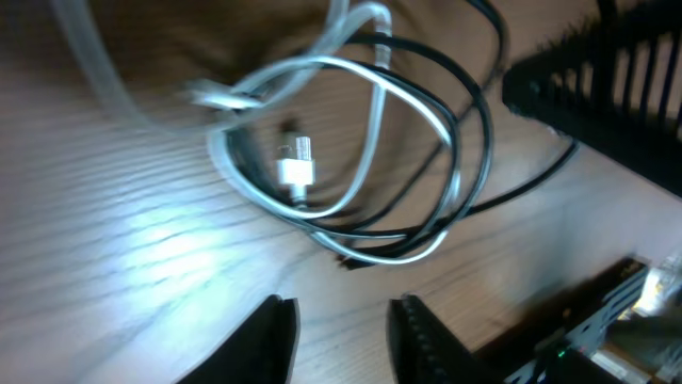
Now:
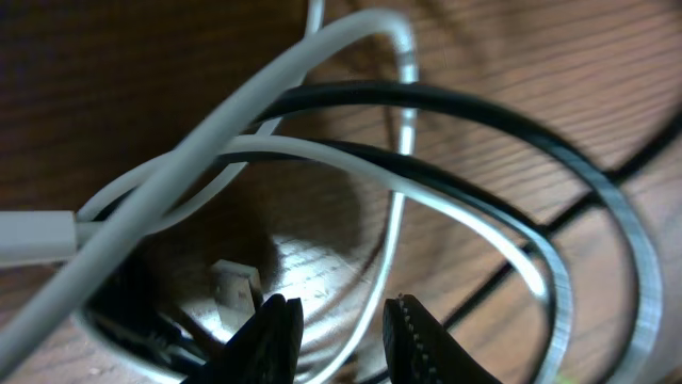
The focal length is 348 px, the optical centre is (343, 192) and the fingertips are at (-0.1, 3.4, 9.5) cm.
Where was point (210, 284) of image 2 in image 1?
[282, 144]
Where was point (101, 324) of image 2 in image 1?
[233, 150]
